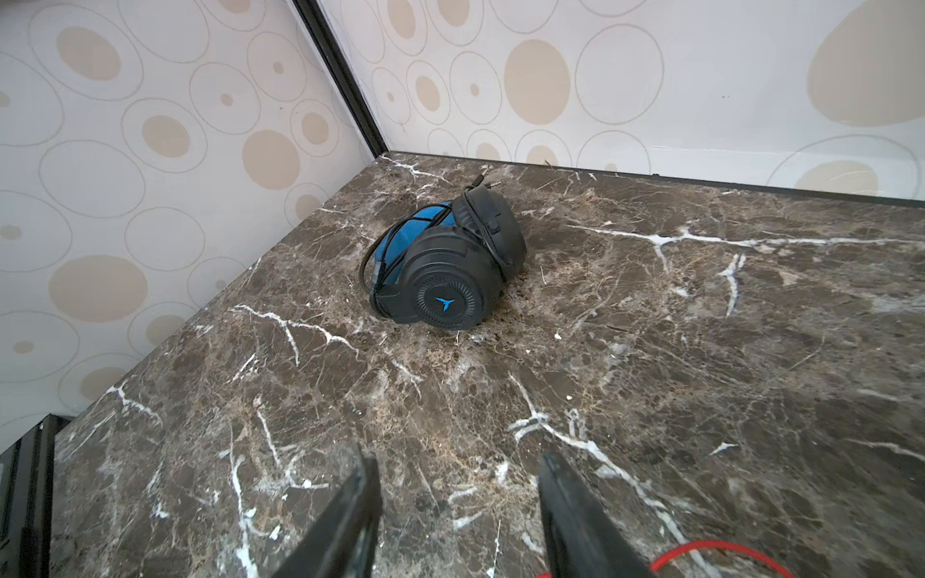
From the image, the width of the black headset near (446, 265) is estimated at 17.7 centimeters.
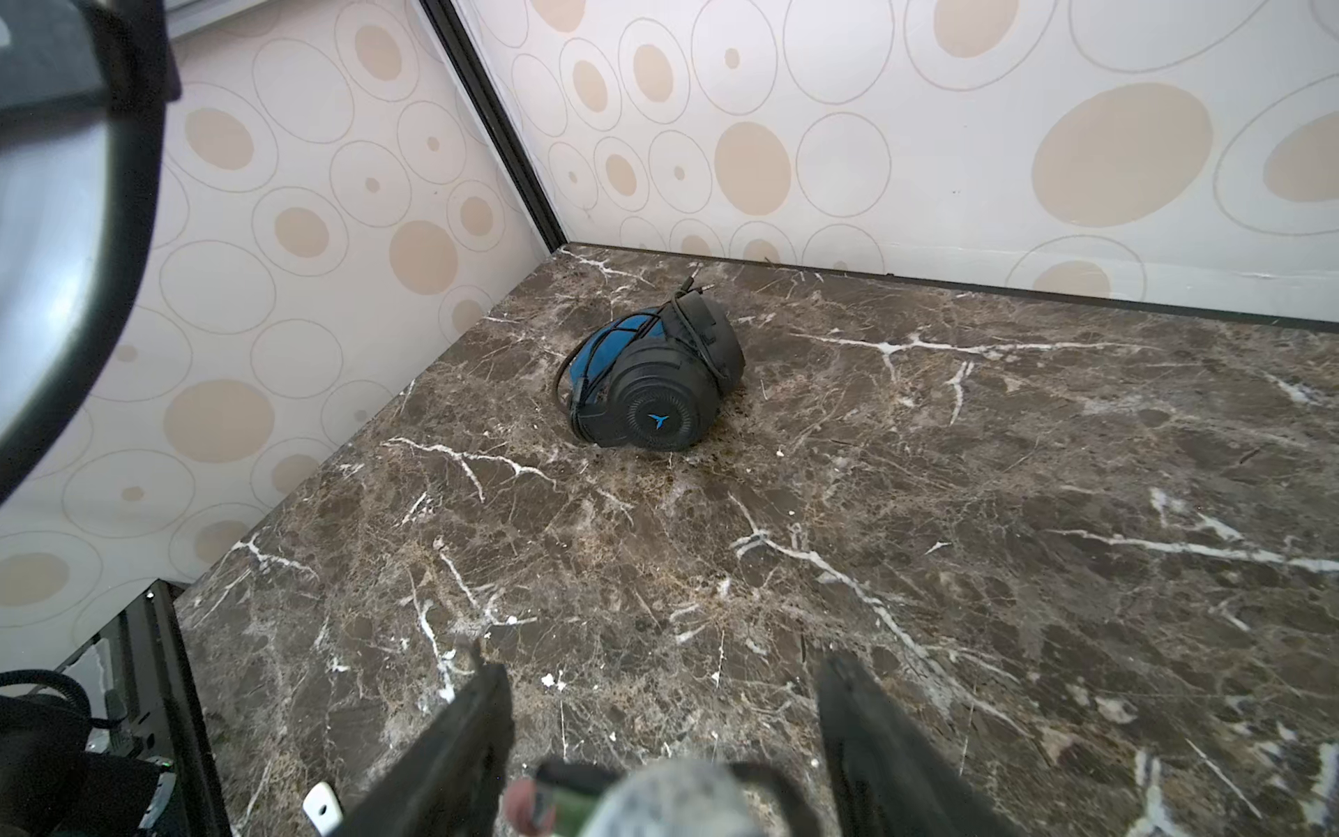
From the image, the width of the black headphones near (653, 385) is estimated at 17.7 centimeters.
